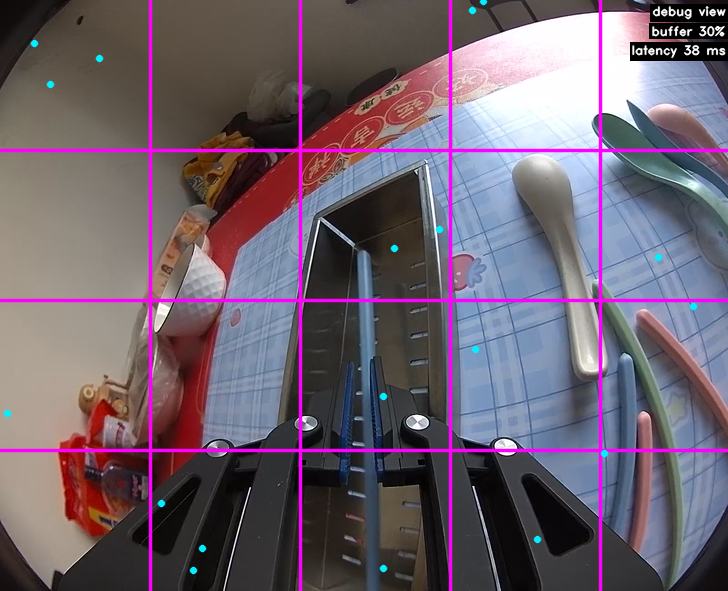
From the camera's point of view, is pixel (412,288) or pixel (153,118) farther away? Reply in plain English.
Looks like pixel (153,118).

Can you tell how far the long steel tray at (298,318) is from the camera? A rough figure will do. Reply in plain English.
That's 0.17m.

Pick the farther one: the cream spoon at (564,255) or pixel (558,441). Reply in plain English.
That's the cream spoon at (564,255).

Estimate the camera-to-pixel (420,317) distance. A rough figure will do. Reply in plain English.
Approximately 0.16m.

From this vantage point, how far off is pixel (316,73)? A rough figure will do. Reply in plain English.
It's about 0.82m away.

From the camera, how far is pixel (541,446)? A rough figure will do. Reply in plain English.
Estimated at 0.09m.

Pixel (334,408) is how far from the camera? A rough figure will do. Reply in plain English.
Maybe 0.09m.

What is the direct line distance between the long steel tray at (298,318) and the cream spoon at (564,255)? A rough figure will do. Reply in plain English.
It's about 0.15m.

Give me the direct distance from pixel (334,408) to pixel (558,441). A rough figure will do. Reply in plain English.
roughly 0.10m

